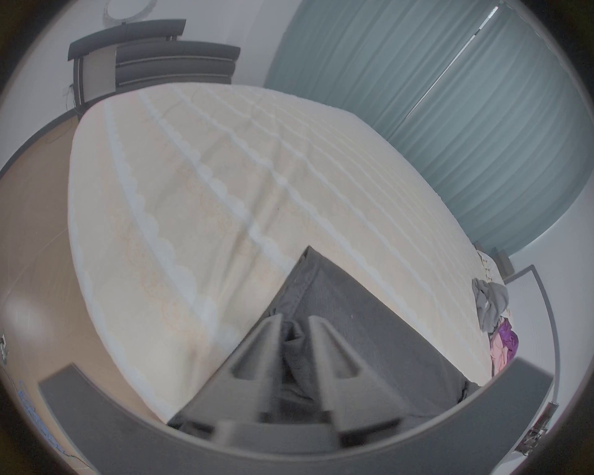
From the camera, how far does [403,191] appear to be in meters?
0.42

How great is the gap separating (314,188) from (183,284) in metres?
0.19

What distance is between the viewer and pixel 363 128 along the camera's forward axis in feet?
2.44

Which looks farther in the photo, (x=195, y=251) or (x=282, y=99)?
(x=282, y=99)

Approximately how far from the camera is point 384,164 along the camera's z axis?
0.47 metres

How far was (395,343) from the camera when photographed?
0.13m

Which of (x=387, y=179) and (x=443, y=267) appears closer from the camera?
(x=443, y=267)

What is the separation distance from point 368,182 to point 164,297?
14.65 inches

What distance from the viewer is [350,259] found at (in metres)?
0.18

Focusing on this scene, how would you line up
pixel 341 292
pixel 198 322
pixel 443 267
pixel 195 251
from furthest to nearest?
pixel 443 267 > pixel 341 292 > pixel 195 251 > pixel 198 322

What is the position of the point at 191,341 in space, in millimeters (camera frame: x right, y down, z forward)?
(-69, 68, 82)

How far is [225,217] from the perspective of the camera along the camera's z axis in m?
0.14

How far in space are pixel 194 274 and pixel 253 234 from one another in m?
0.06

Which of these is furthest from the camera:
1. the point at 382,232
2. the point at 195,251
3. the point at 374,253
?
the point at 382,232

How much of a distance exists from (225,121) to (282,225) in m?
0.22

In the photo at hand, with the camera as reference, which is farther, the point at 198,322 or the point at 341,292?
the point at 341,292

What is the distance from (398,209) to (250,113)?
37.9 cm

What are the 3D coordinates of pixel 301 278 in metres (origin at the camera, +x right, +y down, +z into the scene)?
(0.005, 0.035, 0.135)

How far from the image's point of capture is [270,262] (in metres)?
0.14

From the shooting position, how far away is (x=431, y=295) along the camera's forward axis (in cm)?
22.0

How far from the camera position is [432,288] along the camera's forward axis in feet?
0.76

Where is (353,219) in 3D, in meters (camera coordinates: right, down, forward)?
(0.082, -0.026, 0.221)

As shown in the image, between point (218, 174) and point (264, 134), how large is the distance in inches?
5.43
